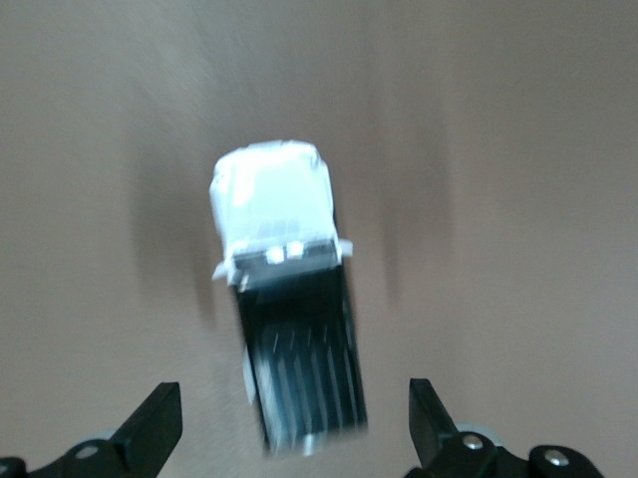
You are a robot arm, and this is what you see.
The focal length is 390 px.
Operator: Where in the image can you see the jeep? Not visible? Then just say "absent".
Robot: (285, 319)
